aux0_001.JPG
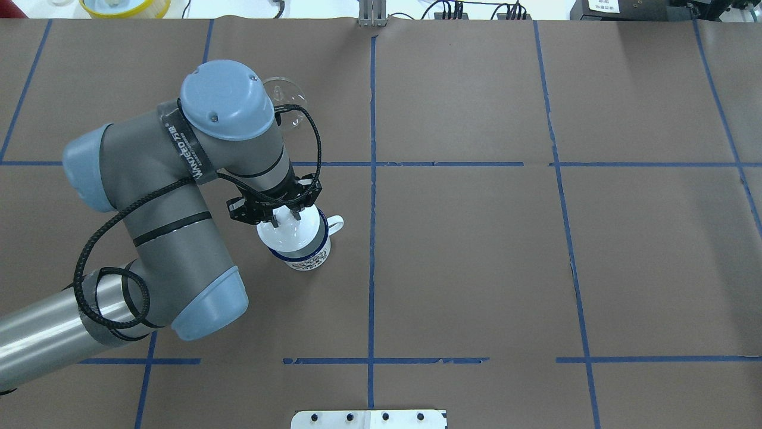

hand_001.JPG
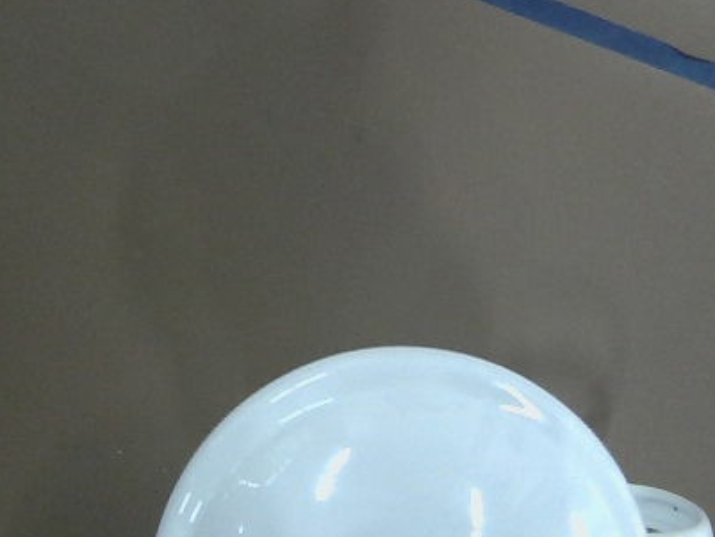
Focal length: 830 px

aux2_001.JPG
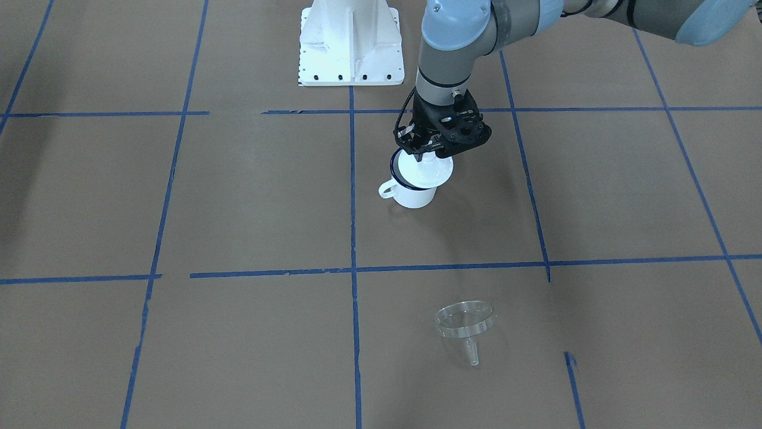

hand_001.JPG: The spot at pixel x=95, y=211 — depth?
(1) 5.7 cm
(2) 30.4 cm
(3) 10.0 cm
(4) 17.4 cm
2

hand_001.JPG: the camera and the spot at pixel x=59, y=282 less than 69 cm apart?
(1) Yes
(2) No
1

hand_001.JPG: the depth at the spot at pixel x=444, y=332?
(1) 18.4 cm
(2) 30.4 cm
2

